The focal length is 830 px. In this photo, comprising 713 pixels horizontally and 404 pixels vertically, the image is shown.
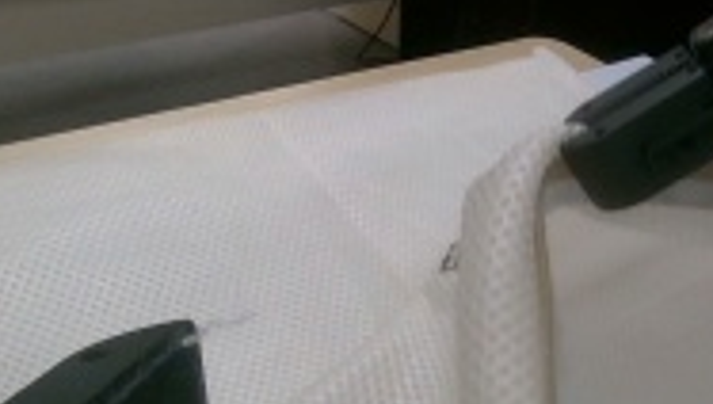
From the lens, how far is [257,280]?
0.357 meters

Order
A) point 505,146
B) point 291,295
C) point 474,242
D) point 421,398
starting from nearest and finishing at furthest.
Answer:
point 474,242, point 421,398, point 291,295, point 505,146

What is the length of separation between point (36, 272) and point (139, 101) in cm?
148.7

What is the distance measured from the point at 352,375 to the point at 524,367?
0.139 m

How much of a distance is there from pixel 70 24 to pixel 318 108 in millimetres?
1202

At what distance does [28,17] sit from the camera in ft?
5.020

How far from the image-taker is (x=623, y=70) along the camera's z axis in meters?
0.551

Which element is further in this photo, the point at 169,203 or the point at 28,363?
the point at 169,203

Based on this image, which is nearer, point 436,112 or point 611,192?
point 611,192

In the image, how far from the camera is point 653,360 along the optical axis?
297 millimetres

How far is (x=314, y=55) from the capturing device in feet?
6.525

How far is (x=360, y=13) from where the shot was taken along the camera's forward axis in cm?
200.2

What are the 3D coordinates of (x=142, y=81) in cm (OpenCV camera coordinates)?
(-40.4, -23.0, 178.7)

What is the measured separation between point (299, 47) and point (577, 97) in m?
1.508

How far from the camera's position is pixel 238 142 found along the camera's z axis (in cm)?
44.9

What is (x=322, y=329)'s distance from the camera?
13.08 inches

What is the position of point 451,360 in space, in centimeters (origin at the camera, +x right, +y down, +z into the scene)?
(3.6, 6.0, 31.0)

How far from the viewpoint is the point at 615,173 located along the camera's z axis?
0.664 feet

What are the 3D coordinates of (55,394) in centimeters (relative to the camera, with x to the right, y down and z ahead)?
(-2.6, 1.7, 7.7)

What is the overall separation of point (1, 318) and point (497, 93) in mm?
295

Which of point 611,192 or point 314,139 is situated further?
point 314,139

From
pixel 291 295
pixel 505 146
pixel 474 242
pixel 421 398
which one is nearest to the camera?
pixel 474 242

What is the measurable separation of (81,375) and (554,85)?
1.532ft
